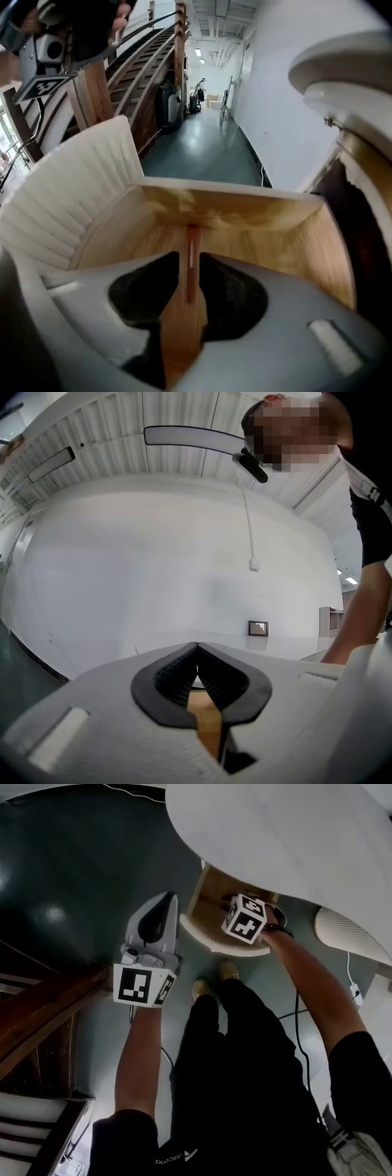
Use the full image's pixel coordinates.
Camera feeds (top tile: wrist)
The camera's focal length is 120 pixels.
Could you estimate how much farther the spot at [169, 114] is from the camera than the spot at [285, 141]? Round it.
about 0.7 m
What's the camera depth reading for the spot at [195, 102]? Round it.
about 2.8 m
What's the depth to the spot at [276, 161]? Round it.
about 1.1 m
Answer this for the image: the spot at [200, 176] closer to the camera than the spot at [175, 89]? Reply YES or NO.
YES
